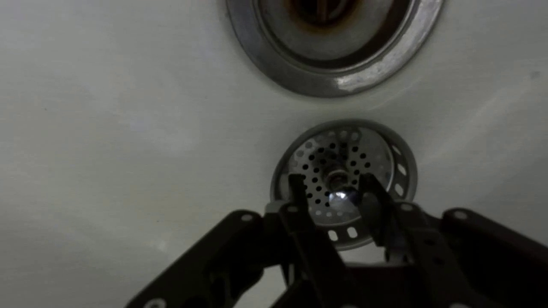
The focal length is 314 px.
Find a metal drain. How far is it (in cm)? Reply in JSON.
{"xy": [295, 72], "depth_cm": 18.0}
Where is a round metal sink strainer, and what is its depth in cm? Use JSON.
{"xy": [316, 169], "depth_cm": 19.1}
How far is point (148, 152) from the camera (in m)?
0.198
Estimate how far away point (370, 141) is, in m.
0.180
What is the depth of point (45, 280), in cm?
23.2
